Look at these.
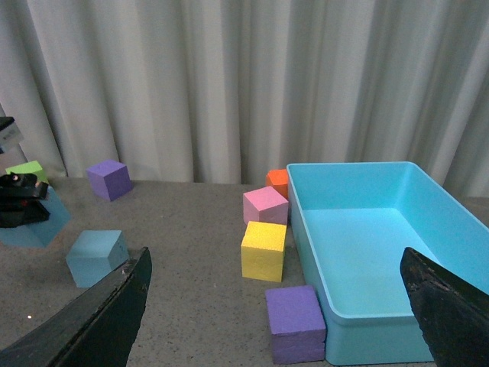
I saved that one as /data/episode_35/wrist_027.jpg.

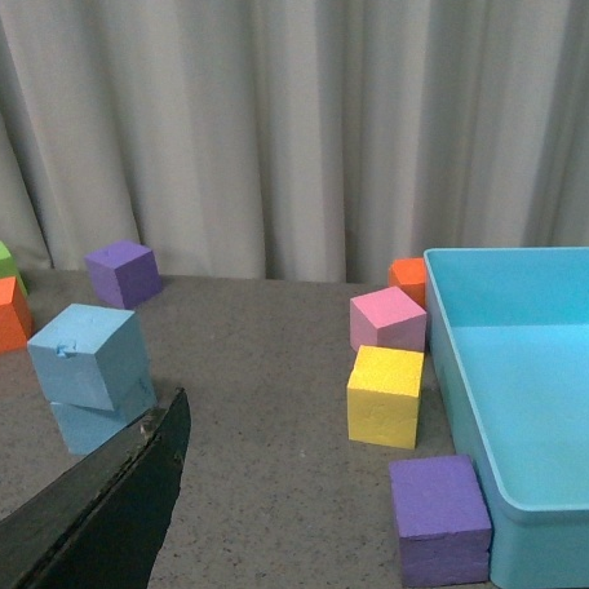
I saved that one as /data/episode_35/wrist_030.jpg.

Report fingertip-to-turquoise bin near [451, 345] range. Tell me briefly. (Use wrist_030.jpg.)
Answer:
approx 0.319m
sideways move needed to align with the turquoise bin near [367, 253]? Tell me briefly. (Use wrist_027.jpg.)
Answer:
Maybe 0.192m right.
